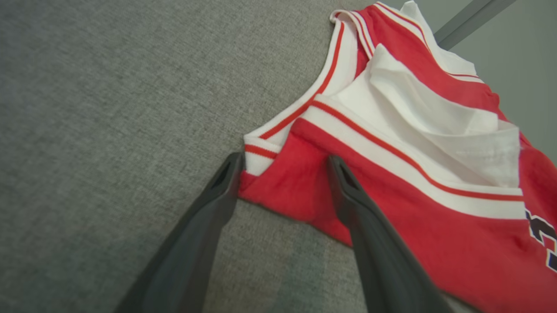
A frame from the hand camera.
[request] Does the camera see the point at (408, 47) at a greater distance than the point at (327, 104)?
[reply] Yes
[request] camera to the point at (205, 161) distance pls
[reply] 8.5 cm
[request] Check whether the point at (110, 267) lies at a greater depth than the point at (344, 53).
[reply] No
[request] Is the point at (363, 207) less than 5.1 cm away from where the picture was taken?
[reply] No
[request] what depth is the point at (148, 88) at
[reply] 8.6 cm
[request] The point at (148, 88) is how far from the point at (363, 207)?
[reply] 9.7 cm
